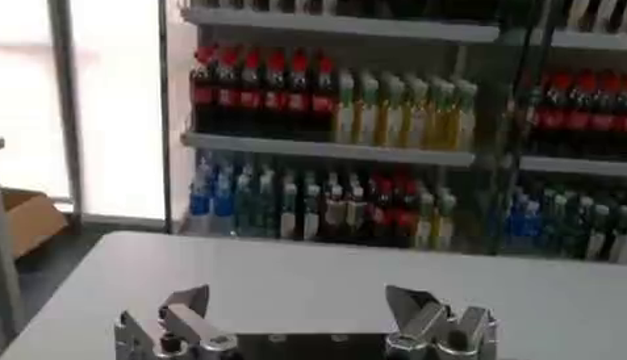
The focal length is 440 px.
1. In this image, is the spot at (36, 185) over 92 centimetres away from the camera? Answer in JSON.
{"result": true}
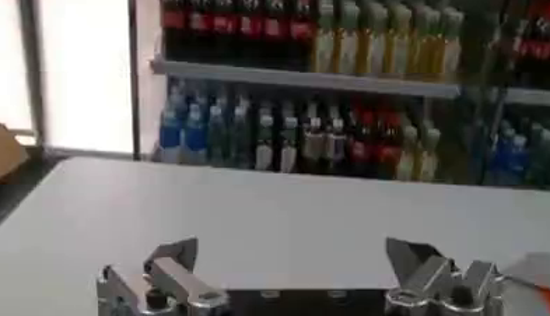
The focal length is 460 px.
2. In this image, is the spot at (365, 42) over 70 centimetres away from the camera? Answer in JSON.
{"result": true}
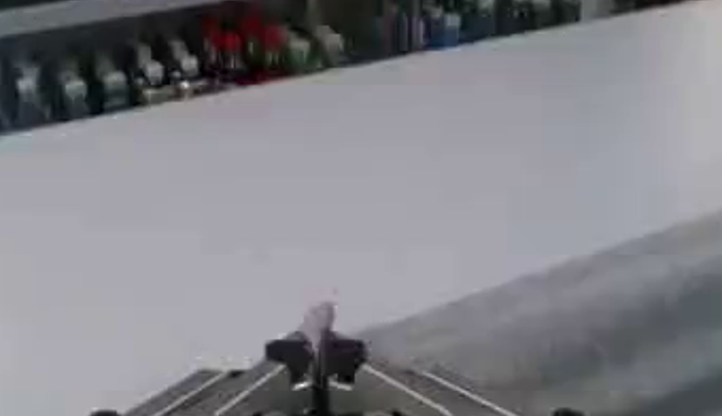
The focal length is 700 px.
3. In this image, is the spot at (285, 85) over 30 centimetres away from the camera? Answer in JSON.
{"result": true}
